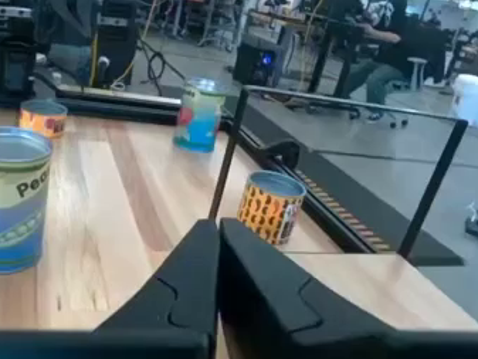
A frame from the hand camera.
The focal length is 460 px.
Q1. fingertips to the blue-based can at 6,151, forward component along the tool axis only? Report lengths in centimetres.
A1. 22.6 centimetres

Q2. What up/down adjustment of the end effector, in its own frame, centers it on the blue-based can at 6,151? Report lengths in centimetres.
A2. 5.6 centimetres down

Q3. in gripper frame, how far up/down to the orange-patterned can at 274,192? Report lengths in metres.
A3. 0.140 metres down

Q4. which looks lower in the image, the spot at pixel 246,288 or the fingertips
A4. the spot at pixel 246,288

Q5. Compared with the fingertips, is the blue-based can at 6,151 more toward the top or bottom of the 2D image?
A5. top

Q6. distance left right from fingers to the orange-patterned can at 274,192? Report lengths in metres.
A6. 0.094 metres to the right

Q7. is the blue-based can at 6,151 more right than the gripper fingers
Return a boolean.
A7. false

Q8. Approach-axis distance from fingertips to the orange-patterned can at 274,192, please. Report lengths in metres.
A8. 0.339 metres

